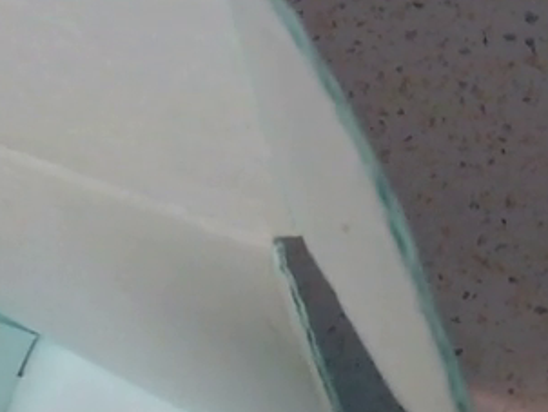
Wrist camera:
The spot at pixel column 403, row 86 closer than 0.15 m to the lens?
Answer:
no
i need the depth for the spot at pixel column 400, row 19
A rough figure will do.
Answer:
0.25 m
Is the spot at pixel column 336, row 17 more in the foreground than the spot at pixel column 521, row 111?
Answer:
no
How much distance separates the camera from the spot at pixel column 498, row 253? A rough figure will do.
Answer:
0.21 m
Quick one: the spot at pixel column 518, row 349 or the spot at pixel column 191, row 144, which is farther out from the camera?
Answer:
the spot at pixel column 518, row 349
